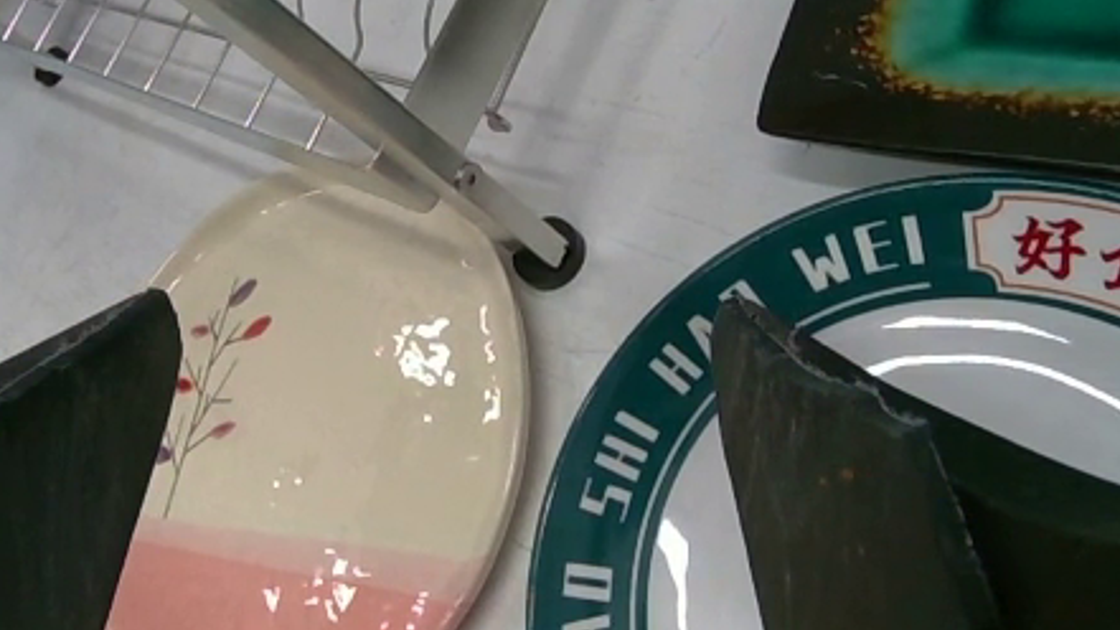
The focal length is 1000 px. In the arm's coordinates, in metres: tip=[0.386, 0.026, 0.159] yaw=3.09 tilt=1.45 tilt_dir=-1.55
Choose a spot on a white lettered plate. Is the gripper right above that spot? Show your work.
White lettered plate: at (1108, 326)
Going straight down, the gripper lands at: (753, 519)
Gap right in the picture ≈ 0.090 m
Gap up in the picture ≈ 0.030 m
Picture right, in the arm's axes = (cos(yaw), sin(yaw)) = (cos(3.09), sin(3.09)) = (-0.999, 0.052)
Picture up, in the arm's axes = (-sin(yaw), cos(yaw)) = (-0.052, -0.999)
Move = gap right * picture right + gap up * picture up = 0.090 * (-0.999, 0.052) + 0.030 * (-0.052, -0.999) = (-0.091, -0.025) m
New position = tip + move = (0.386, 0.026) + (-0.091, -0.025) = (0.295, 0.001) m
Length of the move = sqrt((-0.091)^2 + (-0.025)^2) = 0.094 m
Lined up (within 0.02 m)? 0.094 >= 0.02, so no
